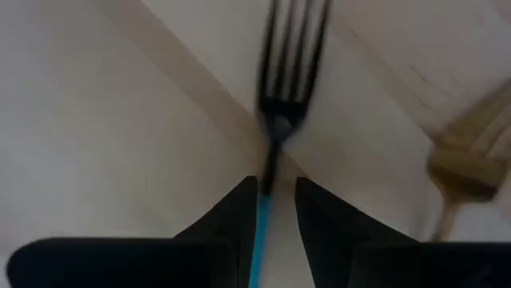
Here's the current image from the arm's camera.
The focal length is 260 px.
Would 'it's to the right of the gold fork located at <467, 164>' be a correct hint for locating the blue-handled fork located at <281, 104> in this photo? no
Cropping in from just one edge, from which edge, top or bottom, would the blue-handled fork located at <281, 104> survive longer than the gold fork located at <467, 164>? bottom
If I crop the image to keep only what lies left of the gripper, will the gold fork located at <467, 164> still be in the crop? no
